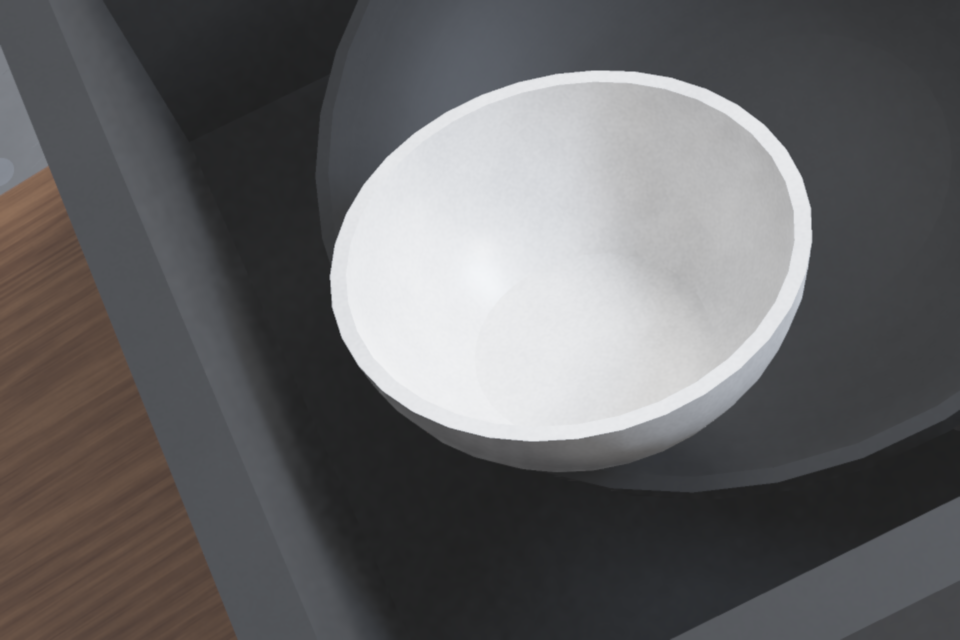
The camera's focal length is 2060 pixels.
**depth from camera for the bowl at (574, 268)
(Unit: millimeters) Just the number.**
418

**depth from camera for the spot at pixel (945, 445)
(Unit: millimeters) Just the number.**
482

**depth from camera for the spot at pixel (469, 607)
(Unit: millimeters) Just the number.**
486

